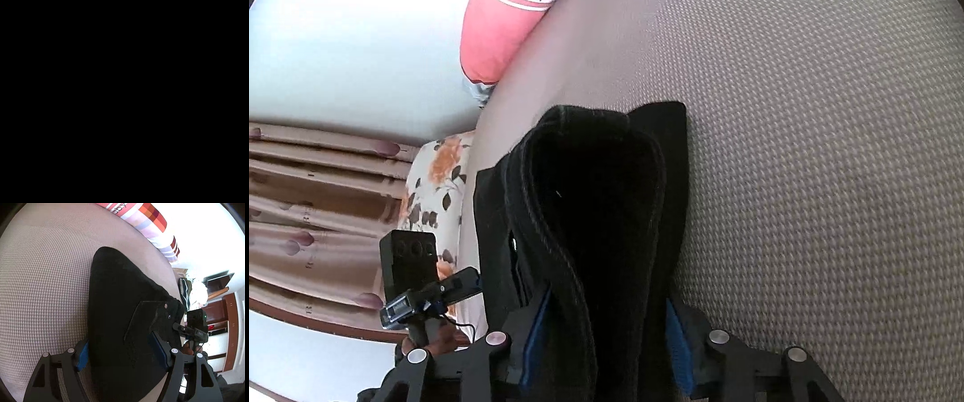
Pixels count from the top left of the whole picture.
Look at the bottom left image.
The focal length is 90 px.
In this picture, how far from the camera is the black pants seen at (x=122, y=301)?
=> around 138 millimeters
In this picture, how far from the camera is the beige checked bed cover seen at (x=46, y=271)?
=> around 87 millimeters
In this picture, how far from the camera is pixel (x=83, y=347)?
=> around 84 millimeters
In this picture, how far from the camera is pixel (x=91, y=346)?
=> around 103 millimeters
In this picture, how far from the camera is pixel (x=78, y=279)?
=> around 121 millimeters
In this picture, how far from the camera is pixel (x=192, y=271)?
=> around 866 millimeters
